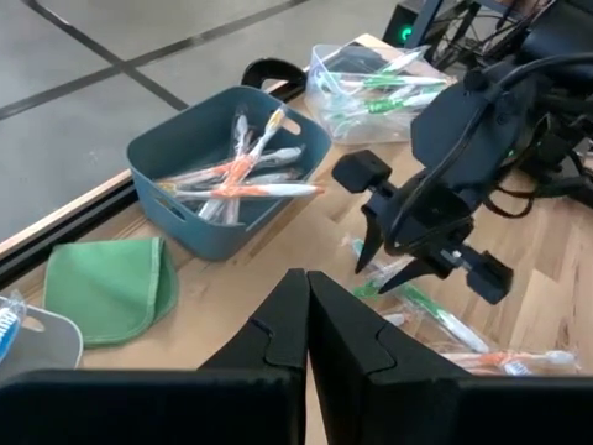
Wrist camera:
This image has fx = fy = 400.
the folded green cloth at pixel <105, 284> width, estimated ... 114 mm
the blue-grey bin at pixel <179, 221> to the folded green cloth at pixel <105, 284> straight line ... 86 mm
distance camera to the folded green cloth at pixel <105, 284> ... 355 mm
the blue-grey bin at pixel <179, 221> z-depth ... 375 mm
